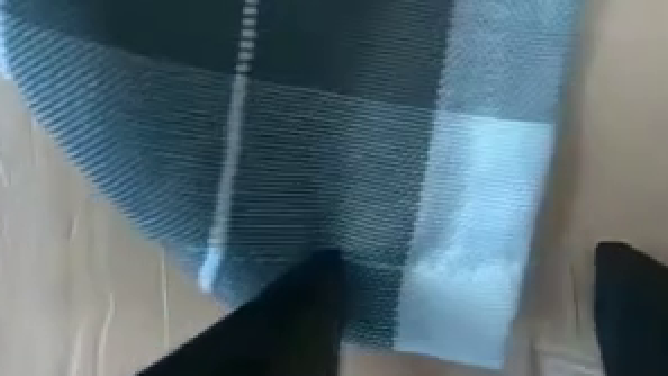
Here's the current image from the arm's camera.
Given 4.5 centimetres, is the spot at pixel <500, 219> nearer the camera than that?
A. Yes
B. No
B. No
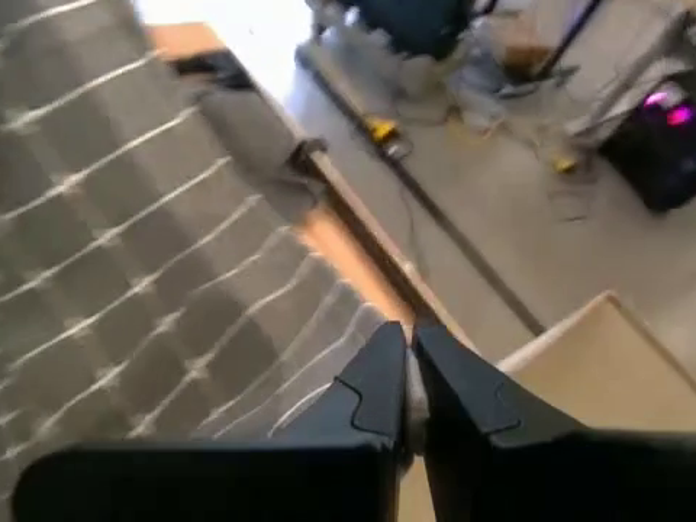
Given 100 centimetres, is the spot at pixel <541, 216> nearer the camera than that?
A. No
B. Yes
A. No
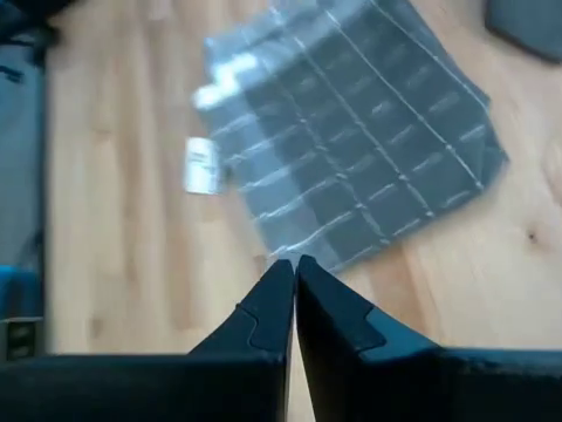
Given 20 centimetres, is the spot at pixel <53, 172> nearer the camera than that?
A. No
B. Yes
A. No
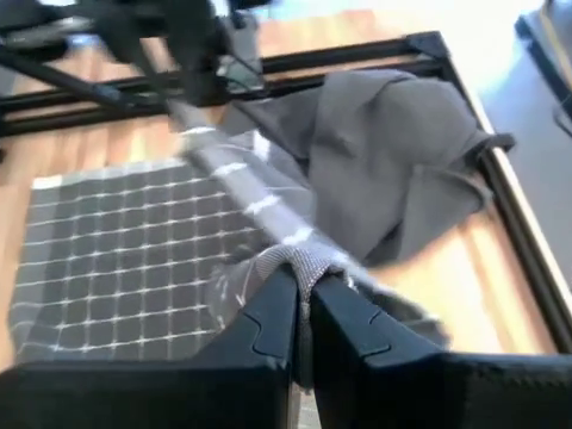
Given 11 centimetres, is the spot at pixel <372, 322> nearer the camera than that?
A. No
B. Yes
B. Yes
